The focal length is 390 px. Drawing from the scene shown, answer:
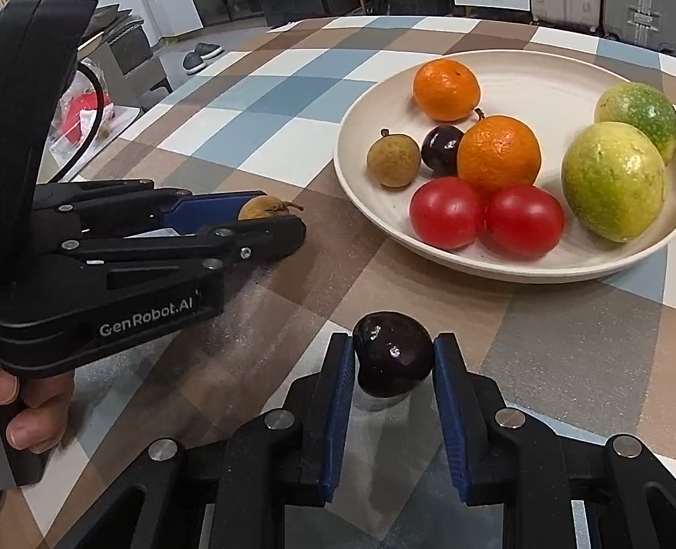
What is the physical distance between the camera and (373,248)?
0.198 m

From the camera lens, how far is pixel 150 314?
0.114 m

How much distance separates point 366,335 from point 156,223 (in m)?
0.132

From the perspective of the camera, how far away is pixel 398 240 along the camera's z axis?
163 millimetres

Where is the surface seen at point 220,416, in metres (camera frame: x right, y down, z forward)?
(-0.054, 0.063, 0.162)

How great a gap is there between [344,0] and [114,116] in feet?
5.617

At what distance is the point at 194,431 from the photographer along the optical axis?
16.1 centimetres

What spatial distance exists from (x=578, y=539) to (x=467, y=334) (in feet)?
0.314

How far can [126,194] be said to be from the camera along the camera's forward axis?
18.1cm

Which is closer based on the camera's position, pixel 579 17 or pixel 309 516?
pixel 309 516

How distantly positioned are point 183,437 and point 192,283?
8.5cm

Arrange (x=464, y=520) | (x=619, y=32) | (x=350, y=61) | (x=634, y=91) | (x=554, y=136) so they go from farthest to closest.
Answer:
1. (x=619, y=32)
2. (x=350, y=61)
3. (x=554, y=136)
4. (x=634, y=91)
5. (x=464, y=520)

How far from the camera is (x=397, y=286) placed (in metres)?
0.181

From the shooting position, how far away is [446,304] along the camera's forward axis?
16.7 centimetres

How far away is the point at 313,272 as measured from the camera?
200 millimetres

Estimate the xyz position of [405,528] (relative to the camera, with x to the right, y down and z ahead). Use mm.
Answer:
(20, 91, 116)

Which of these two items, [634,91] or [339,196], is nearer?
[634,91]

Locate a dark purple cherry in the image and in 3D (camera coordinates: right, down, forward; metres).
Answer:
(394,353), at (0.018, 0.025, 0.122)
